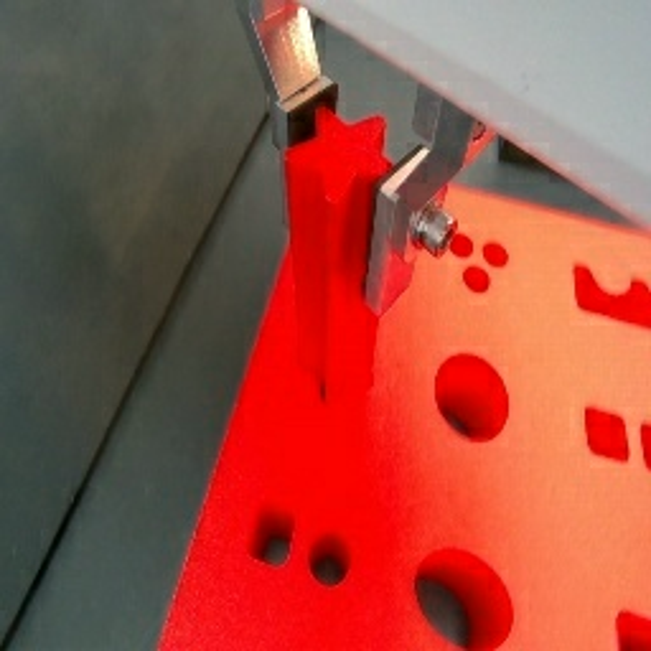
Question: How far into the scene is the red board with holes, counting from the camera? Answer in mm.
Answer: Somewhere near 172mm.

